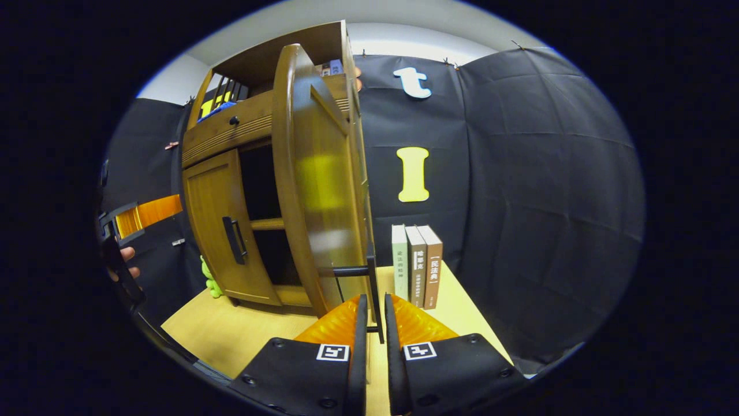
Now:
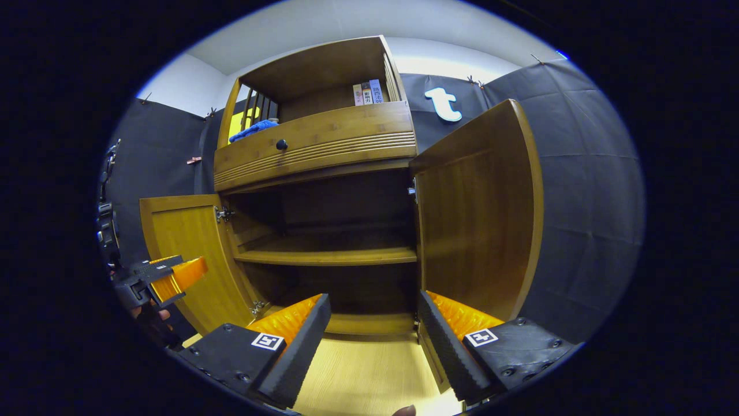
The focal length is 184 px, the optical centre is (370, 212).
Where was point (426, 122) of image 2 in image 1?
[392, 98]
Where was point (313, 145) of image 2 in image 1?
[259, 118]
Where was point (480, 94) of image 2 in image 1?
[454, 74]
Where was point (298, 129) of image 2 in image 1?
[250, 106]
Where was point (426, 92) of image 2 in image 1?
[395, 71]
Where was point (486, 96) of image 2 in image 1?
[460, 76]
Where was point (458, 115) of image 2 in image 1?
[427, 93]
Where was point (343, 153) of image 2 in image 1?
hidden
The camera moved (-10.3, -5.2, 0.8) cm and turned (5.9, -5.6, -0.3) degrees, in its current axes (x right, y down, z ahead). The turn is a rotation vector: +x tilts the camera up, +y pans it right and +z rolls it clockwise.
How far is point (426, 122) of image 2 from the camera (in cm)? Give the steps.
In image 1: (392, 98)
Lens distortion: too large to triangulate
Depth by eye ≈ 87.8 cm
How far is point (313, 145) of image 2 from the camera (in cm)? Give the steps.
In image 1: (259, 118)
Lens distortion: too large to triangulate
Depth by eye ≈ 36.4 cm
